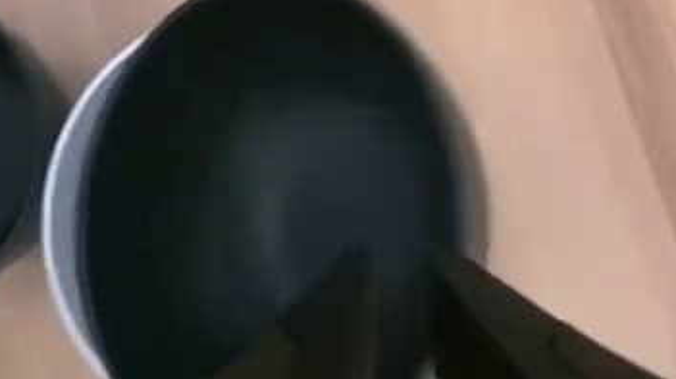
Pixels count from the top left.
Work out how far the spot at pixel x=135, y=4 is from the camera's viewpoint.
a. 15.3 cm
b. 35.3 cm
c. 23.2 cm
b.
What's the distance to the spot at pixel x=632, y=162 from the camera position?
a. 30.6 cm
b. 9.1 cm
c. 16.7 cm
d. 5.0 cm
a.
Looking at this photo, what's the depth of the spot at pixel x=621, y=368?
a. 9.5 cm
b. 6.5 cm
b.
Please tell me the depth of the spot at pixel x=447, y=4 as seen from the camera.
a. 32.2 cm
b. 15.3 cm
a.
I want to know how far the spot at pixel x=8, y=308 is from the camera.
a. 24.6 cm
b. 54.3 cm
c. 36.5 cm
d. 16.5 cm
c.
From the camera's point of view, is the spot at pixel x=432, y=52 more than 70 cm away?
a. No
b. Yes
a.
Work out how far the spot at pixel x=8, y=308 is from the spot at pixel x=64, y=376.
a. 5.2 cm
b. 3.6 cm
a.
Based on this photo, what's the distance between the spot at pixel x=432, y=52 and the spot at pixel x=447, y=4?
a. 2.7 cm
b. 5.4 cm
a.
